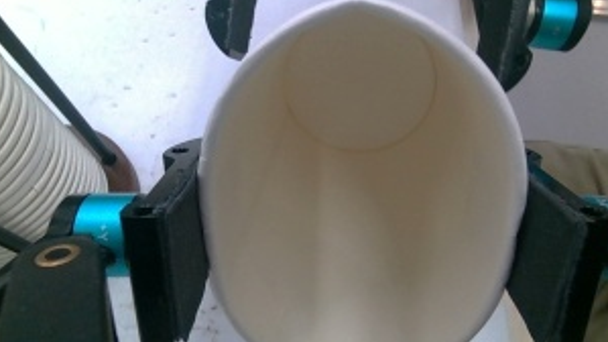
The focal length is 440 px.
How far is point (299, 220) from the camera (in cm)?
12.6
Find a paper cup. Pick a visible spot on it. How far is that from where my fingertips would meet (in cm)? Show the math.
Where the fingertips would meet: at (345, 194), depth ~ 11.4 cm
Paper cup: at (362, 163), depth ~ 14.9 cm
Ahead = object depth - fingertip depth = 14.9 - 11.4 = 3.5 cm
Right of the fingertips ~ 0.9 cm
Down from the fingertips ~ -0.8 cm
Total distance = sqrt(ahead**2 + right**2 + down**2) = sqrt(3.5**2 + 0.9**2 + (-0.8)**2) = 3.7 cm
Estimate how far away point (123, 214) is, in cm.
7.4
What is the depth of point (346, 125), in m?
0.147
